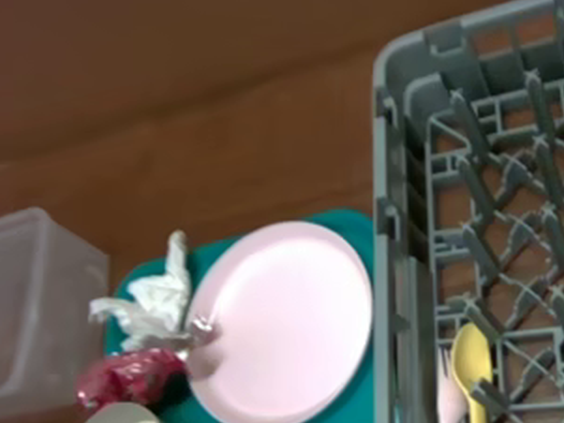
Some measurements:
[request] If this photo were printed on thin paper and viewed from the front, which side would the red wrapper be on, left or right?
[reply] Left
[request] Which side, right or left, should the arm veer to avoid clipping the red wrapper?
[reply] Right
